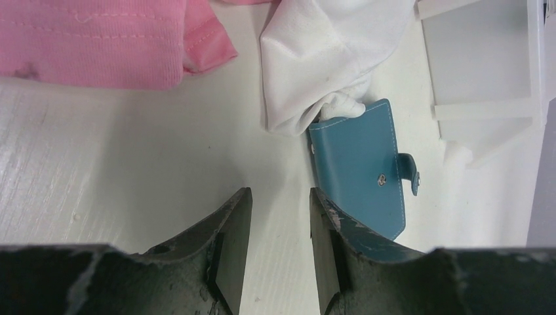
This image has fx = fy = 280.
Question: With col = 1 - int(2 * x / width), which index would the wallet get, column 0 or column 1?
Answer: column 0

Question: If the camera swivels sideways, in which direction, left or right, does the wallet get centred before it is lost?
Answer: right

